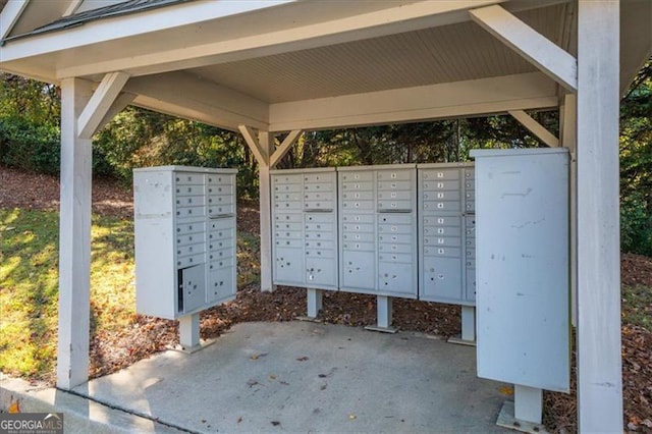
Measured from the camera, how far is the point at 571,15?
256 cm

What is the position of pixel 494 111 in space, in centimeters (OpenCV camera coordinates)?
(172, -108, 429)

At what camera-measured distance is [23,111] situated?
750cm

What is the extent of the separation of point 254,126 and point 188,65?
2.31 metres

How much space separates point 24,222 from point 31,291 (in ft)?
9.25

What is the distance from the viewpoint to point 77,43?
2727 mm

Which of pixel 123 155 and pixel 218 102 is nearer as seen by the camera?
pixel 218 102

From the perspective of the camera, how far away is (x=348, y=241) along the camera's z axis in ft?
14.8

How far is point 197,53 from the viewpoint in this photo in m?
2.75

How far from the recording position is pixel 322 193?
463 centimetres

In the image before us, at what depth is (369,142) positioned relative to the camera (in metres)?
8.82

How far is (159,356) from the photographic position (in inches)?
147

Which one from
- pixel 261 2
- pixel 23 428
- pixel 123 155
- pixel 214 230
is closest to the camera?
pixel 261 2

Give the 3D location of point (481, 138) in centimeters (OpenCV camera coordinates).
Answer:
(280, -142, 757)

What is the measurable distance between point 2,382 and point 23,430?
1.95ft

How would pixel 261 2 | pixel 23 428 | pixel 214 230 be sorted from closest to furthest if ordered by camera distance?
1. pixel 261 2
2. pixel 23 428
3. pixel 214 230

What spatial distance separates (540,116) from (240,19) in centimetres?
629

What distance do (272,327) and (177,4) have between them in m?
3.28

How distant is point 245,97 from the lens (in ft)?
16.2

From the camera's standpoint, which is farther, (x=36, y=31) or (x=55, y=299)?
(x=55, y=299)

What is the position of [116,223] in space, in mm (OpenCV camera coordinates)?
(-3697, 117, 7406)

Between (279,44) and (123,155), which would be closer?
(279,44)

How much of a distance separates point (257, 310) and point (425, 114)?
3.00m
